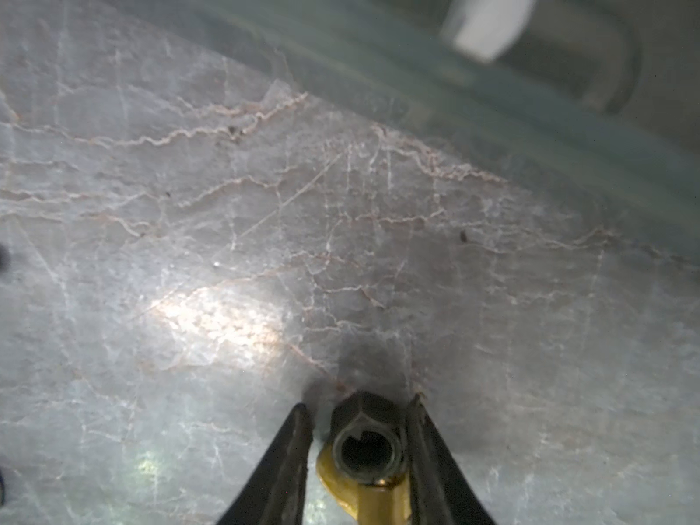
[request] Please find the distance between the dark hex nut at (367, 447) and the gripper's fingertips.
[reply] 0.008m
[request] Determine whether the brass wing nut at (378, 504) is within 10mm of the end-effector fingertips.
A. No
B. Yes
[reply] A
